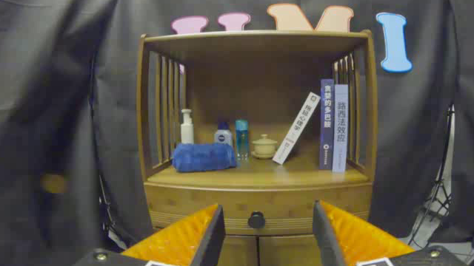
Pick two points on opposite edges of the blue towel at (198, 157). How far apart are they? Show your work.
Real size ~ 17.1 cm
Endpoints: (172, 157), (235, 157)
Size in pixels = 235 - 172 = 63 px
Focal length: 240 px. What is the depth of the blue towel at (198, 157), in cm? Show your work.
Depth = focal length * real size / size in pixels = 240 * 17.1 / 63 = 65.1 cm
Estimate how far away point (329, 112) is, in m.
0.63
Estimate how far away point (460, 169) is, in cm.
101.6
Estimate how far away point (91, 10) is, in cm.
62.6
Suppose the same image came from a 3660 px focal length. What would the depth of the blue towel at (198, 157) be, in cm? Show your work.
Depth = focal length * real size / size in pixels = 3660 * 17.1 / 63 = 993.4 cm
